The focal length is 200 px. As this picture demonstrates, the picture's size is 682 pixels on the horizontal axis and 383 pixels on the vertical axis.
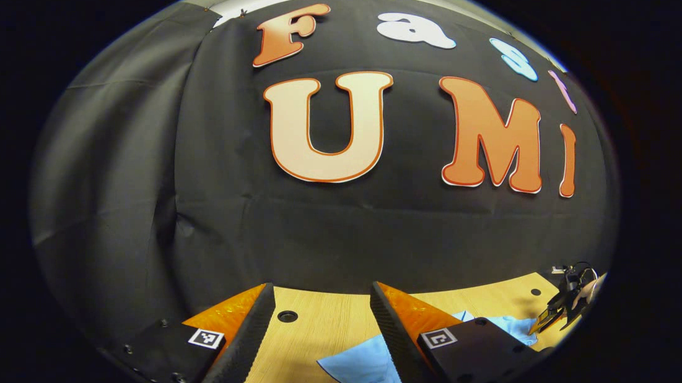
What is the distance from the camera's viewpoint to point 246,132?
50.8cm

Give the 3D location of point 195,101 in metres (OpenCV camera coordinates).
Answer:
(-0.387, -0.299, 0.381)

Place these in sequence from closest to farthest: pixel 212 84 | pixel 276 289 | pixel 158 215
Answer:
pixel 158 215
pixel 212 84
pixel 276 289

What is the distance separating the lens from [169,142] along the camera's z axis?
34.3cm

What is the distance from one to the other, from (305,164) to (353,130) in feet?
0.49

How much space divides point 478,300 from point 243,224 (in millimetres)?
776

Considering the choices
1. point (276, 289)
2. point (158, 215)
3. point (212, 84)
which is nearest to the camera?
point (158, 215)

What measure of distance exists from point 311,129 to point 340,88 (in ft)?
0.46

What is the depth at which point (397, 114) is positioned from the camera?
0.42 meters

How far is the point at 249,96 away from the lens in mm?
490

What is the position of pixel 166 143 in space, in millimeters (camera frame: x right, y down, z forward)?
(-424, -151, 334)

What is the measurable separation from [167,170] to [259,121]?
0.964 feet

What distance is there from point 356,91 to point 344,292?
2.079 ft

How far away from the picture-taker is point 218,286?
17.73 inches

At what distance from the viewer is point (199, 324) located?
6.4cm

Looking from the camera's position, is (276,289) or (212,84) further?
(276,289)

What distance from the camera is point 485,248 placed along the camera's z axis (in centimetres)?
41.9

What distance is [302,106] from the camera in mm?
457

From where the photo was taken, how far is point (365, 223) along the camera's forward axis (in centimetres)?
47.9

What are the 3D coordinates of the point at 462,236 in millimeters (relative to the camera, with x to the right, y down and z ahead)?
(320, 124, 434)

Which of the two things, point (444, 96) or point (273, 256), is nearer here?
point (444, 96)

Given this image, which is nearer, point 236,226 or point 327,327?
point 327,327

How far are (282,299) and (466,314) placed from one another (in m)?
0.55
